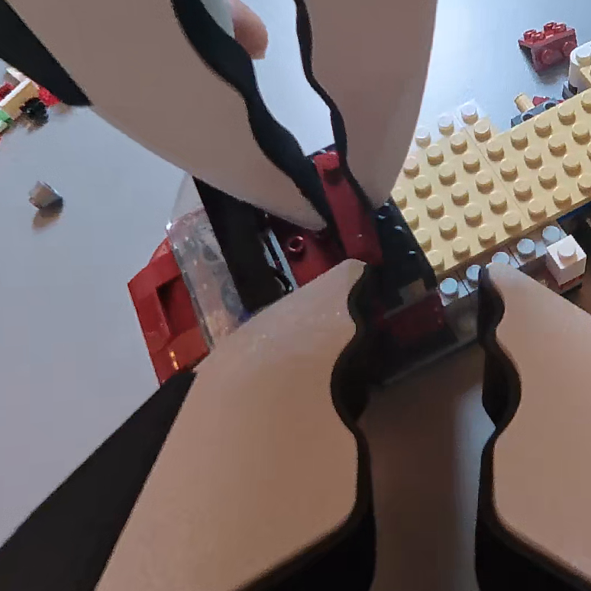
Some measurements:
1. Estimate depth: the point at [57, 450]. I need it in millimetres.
203 millimetres
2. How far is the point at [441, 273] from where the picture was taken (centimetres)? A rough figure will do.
17 centimetres
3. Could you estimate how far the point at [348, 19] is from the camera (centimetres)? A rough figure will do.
11 centimetres
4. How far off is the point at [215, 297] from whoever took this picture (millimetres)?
157 millimetres
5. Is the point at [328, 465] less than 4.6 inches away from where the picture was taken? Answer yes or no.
Yes
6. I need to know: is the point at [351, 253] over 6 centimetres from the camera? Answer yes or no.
Yes
